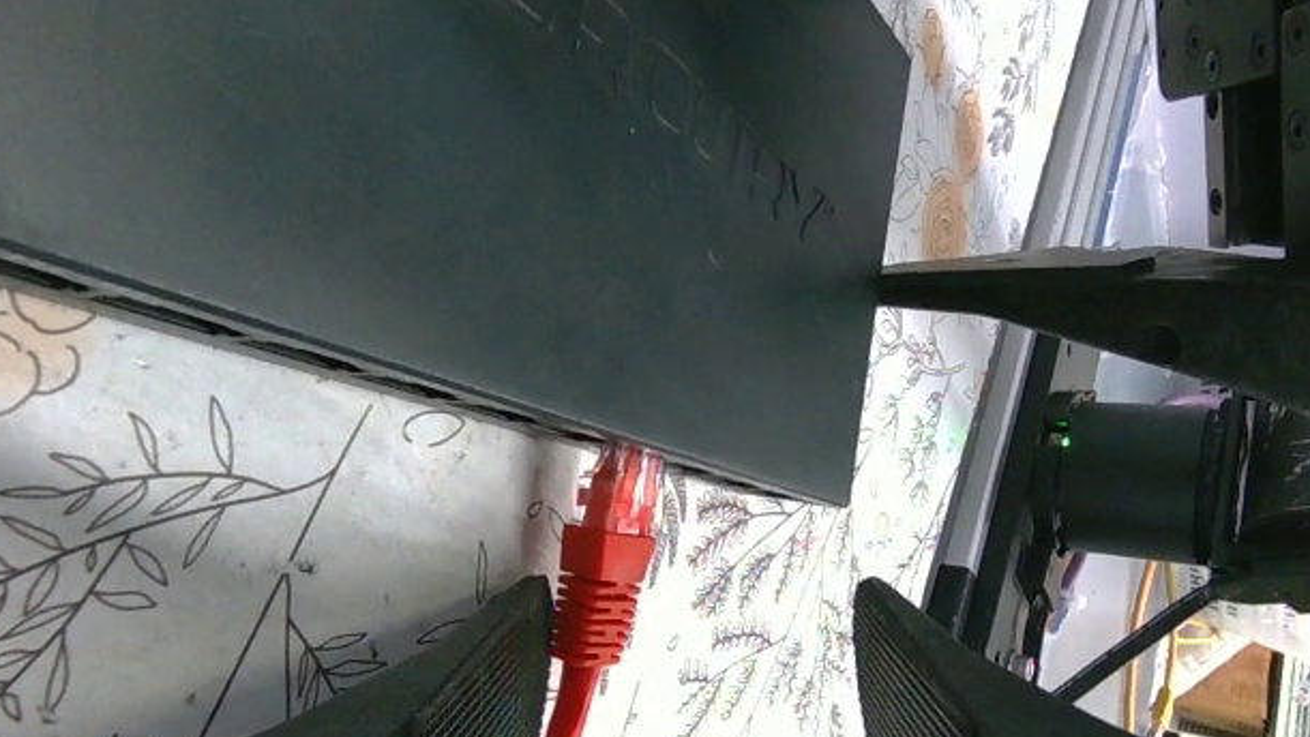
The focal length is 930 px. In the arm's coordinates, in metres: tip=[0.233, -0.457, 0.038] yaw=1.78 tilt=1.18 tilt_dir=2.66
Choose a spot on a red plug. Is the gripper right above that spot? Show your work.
Red plug: at (607, 540)
Going straight down, the gripper lands at: (658, 580)
Gap right in the picture ≈ -0.010 m
Gap up in the picture ≈ 0.008 m
Picture right, in the arm's axes = (cos(yaw), sin(yaw)) = (cos(1.78), sin(1.78)) = (-0.208, 0.978)
Picture up, in the arm's axes = (-sin(yaw), cos(yaw)) = (-0.978, -0.208)
Move = gap right × picture right + gap up × picture up = -0.010 × (-0.208, 0.978) + 0.008 × (-0.978, -0.208) = (-0.006, -0.011) m
New position = tip + move = (0.233, -0.457) + (-0.006, -0.011) = (0.227, -0.468) m
Distance to move = √((-0.006)² + (-0.011)²) = 0.013 m
Lined up (within 0.02 m)? 0.013 < 0.02, so yes
